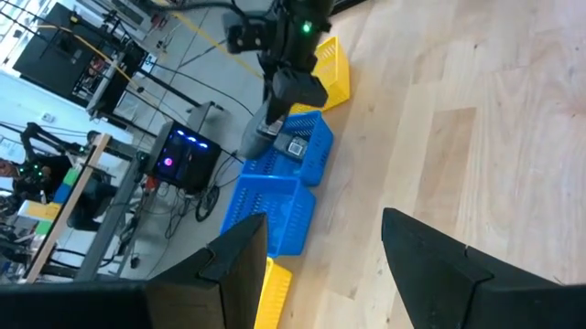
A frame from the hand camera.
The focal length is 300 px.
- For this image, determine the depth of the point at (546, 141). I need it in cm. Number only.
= 28.1
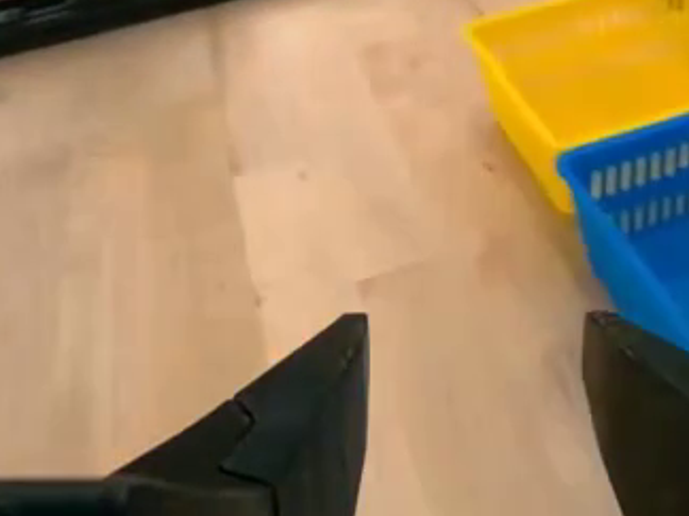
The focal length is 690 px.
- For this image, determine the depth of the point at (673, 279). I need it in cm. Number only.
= 28.8
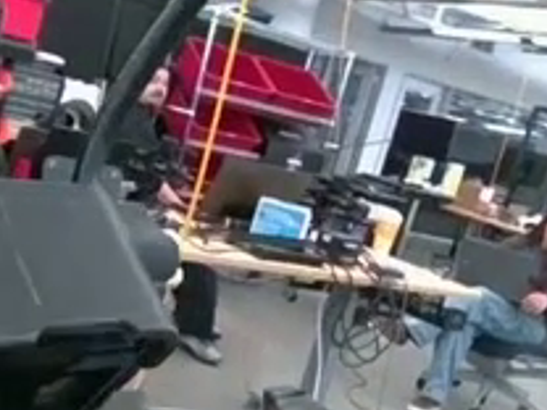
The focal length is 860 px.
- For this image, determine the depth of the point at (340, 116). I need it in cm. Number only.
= 573.3
